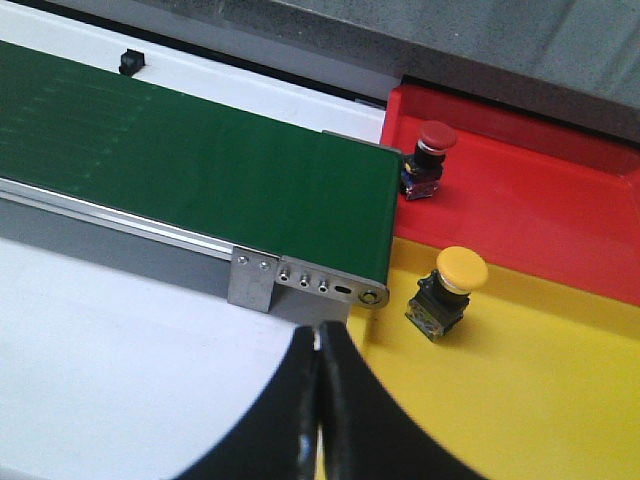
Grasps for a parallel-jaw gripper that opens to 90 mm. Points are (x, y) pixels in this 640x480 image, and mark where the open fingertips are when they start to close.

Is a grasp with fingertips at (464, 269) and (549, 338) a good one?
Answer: No

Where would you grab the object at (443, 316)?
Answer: [[414, 268], [482, 312]]

